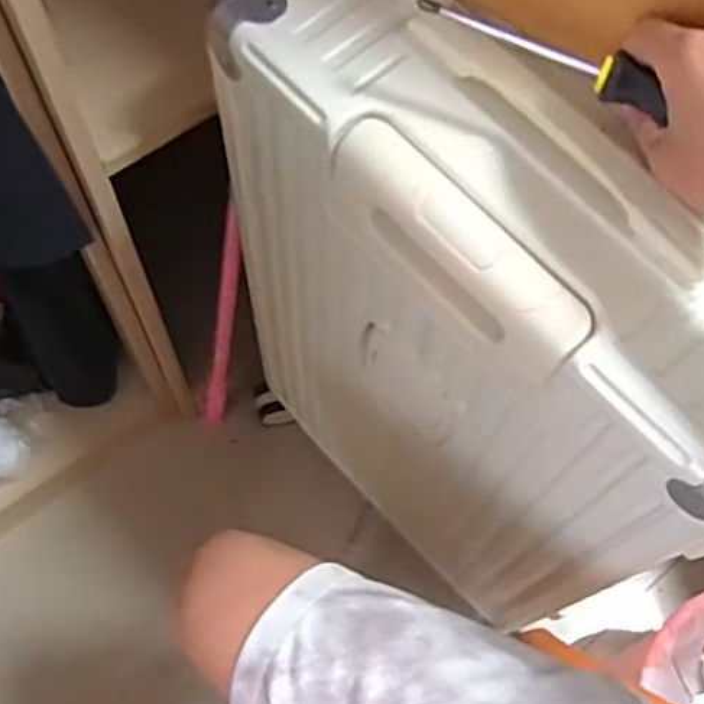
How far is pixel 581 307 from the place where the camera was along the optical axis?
1.483 ft

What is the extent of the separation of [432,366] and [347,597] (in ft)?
0.533

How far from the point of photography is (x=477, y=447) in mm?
611

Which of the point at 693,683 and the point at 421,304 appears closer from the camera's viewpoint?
the point at 421,304

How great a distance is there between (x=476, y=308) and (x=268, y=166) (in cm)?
19.9

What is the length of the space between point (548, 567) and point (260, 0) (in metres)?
0.449

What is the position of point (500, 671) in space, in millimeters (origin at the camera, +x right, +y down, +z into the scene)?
(91, 195, 518)

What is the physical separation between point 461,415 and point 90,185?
1.024ft

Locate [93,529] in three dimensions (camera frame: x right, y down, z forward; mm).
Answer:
(-316, 219, 1059)

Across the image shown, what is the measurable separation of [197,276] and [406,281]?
2.052ft

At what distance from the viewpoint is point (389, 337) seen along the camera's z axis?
24.15 inches

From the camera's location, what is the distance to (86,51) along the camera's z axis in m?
0.593

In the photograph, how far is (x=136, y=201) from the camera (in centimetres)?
105.2

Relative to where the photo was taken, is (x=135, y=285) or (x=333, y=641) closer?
(x=333, y=641)

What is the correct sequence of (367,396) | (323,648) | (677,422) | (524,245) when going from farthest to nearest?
(367,396)
(323,648)
(524,245)
(677,422)

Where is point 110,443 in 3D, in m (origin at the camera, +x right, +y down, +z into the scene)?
(-0.295, 0.113, 1.066)

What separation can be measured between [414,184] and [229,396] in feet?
2.129

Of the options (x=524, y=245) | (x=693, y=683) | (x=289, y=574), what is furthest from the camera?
(x=693, y=683)

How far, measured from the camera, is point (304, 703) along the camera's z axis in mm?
515

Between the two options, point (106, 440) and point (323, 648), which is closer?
point (323, 648)

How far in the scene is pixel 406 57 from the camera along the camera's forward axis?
0.504 m

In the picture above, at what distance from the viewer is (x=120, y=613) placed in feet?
3.423

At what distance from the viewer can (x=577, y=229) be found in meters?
0.465
